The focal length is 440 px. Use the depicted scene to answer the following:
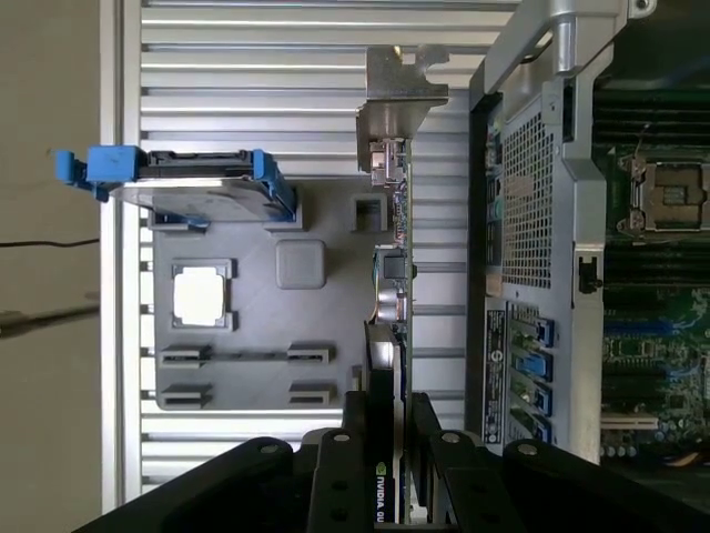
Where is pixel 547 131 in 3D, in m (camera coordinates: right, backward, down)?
(0.116, -0.262, -0.084)

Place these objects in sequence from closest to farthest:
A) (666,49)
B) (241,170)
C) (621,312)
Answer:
(241,170) → (666,49) → (621,312)

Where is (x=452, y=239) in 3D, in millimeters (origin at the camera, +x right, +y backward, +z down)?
(88, -400, -29)

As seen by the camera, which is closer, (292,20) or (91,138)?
(292,20)

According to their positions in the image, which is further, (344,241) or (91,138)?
(91,138)

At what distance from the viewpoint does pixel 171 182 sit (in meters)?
0.24

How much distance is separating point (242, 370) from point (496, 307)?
232 millimetres

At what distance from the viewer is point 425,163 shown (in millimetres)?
398

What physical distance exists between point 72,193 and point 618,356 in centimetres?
133.3

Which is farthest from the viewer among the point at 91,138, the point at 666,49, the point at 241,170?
the point at 91,138

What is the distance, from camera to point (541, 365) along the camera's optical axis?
0.26m

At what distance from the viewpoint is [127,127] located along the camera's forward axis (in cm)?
39.5

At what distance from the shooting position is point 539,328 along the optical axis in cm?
26.5

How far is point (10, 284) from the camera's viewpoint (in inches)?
47.30

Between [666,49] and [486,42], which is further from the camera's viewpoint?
[486,42]

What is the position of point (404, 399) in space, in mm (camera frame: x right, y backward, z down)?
(16, -143, 42)

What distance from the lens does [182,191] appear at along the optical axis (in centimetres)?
25.9

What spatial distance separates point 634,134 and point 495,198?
0.14 metres

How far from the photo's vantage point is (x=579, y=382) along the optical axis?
231 millimetres

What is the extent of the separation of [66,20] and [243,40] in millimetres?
1164

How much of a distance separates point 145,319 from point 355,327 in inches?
7.53

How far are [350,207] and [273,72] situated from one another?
0.14 meters

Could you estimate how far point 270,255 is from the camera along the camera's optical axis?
1.283 ft
